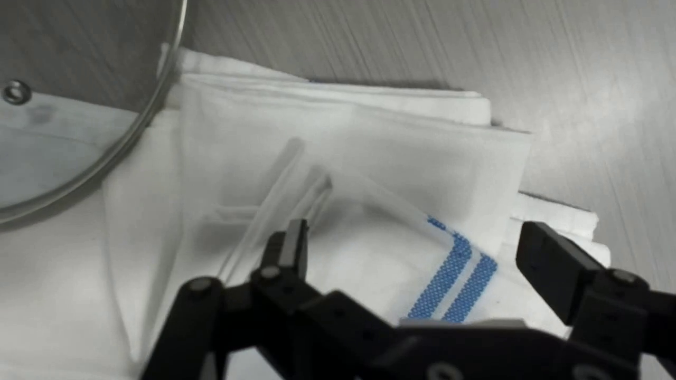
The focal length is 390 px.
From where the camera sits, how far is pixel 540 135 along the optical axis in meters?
0.20

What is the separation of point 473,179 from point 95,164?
179mm

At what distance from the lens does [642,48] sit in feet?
0.63

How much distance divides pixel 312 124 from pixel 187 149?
5.9 centimetres

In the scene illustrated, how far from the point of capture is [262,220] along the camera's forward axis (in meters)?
0.18

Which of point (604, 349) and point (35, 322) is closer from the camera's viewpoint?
point (604, 349)

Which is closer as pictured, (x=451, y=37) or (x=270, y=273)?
(x=270, y=273)

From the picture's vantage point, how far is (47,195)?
0.18 meters

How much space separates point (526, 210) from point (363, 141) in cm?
9.5

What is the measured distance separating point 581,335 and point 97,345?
0.23 m

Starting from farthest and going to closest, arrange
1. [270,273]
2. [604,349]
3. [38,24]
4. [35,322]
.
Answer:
1. [35,322]
2. [38,24]
3. [270,273]
4. [604,349]

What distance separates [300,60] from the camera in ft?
0.59

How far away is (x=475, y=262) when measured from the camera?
195 mm

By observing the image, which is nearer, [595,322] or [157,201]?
[595,322]

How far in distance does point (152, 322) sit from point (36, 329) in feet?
0.20

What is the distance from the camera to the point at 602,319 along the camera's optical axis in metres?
0.09

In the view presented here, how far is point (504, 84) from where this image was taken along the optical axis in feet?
0.63

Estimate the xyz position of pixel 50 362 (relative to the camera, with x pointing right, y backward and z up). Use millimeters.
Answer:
(-155, -209, -92)

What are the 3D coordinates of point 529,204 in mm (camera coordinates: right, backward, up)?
(100, -202, -7)

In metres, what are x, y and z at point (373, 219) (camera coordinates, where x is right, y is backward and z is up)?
(0.017, -0.186, -0.013)

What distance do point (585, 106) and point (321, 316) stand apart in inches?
7.22

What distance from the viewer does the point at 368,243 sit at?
187 mm

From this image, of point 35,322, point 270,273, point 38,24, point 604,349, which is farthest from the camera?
point 35,322
